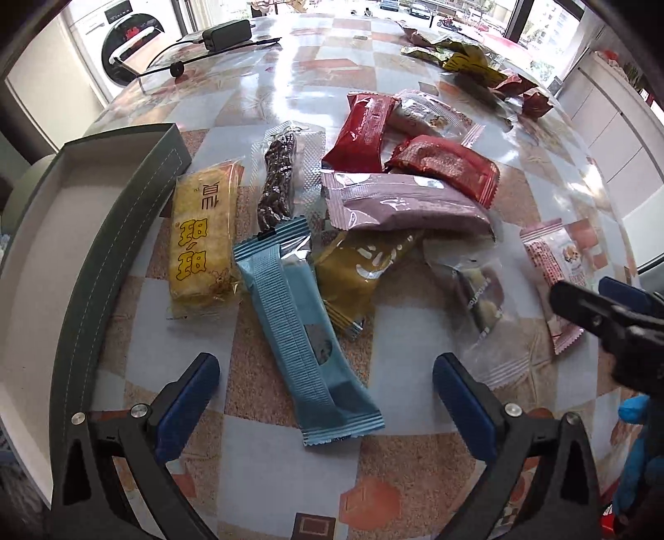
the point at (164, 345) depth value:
11.3 centimeters
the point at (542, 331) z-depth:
11.5 centimeters
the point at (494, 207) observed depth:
14.0 centimeters
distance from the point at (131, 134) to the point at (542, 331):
32.3 centimeters
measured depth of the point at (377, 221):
10.6 centimeters
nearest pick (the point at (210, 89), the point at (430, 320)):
the point at (430, 320)
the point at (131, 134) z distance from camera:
12.9 centimeters
